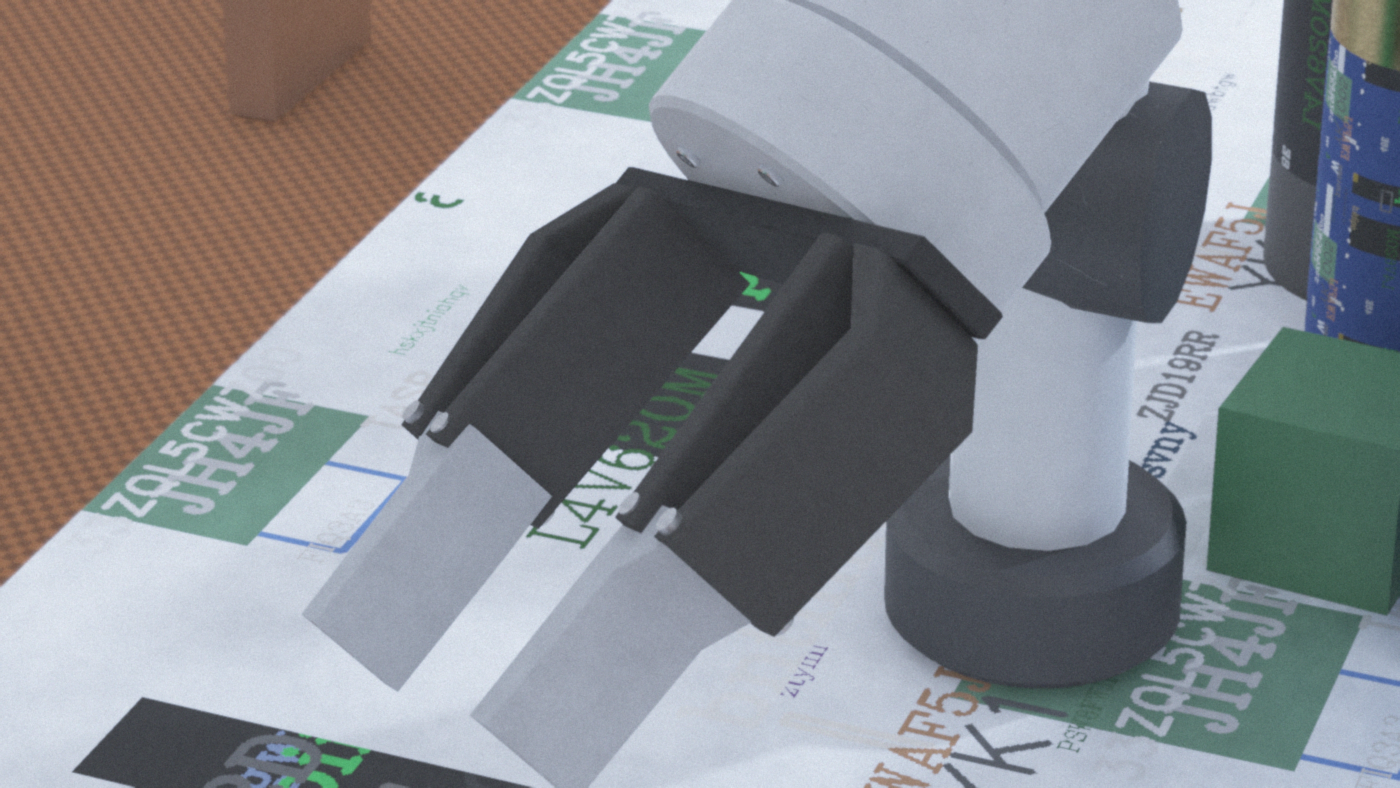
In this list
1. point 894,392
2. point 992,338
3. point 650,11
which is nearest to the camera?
point 894,392

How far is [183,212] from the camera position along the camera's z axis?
3.322 m

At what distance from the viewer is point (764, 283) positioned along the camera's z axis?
1227 mm

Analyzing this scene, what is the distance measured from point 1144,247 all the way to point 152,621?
0.292 meters

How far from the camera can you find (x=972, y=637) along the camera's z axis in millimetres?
1018

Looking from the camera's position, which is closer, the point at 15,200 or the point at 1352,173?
the point at 1352,173

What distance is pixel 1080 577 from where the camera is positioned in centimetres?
100.8

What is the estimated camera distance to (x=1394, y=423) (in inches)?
41.04

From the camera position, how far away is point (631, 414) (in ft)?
2.422

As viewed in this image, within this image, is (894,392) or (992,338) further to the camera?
(992,338)

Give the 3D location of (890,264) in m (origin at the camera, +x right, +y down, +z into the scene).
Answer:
(0.032, -0.022, 0.649)

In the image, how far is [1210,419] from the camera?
3.775 feet

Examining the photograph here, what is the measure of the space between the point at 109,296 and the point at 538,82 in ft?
6.159

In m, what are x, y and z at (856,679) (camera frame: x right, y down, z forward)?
(0.041, 0.076, 1.028)

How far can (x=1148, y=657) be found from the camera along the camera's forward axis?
1029 mm

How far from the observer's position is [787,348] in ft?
2.159

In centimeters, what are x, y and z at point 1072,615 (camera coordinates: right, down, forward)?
(9.7, 5.8, 100.9)

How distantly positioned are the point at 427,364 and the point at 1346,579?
11.55 inches

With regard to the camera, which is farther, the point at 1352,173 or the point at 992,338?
the point at 1352,173

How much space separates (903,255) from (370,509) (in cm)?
47.8

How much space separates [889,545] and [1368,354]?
15.0cm

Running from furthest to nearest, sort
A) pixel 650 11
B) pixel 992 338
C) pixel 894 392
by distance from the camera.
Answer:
1. pixel 650 11
2. pixel 992 338
3. pixel 894 392

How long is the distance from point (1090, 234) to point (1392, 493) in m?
0.135
